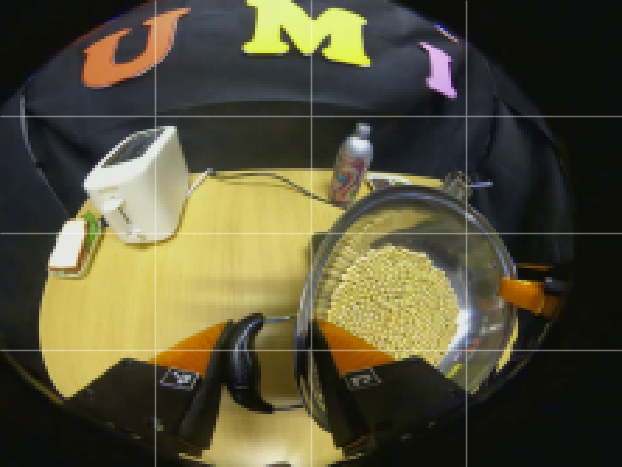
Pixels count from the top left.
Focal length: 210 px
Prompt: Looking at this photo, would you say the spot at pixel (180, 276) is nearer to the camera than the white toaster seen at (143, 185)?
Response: no

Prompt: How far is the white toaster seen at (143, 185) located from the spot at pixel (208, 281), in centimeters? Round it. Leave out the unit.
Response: 19

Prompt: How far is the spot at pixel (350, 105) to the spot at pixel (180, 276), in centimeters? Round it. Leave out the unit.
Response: 62

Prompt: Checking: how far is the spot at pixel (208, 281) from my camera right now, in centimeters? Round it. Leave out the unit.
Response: 27

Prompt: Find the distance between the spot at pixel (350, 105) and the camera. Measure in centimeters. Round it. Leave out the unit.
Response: 48

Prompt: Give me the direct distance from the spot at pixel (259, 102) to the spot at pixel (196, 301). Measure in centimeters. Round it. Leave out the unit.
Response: 51

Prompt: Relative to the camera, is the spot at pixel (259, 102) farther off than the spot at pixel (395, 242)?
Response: yes

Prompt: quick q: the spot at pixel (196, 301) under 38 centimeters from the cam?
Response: yes

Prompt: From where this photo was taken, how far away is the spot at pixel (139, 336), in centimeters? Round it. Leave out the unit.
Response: 18

